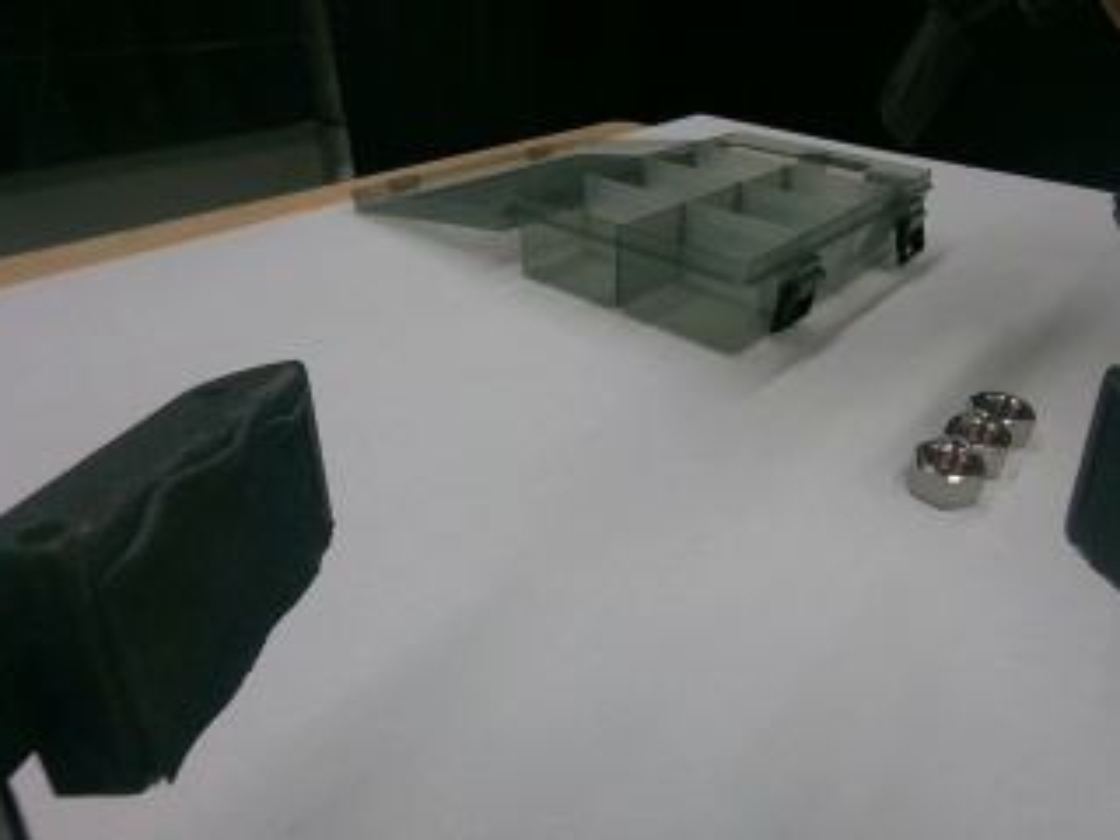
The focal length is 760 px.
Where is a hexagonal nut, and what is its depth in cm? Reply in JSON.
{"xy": [946, 474], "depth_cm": 23.4}
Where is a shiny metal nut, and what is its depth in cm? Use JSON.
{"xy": [971, 428], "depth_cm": 25.5}
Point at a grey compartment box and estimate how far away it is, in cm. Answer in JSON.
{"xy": [712, 222], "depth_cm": 34.8}
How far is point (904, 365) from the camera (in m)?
0.318
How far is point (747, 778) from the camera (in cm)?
15.7
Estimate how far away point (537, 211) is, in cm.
35.3
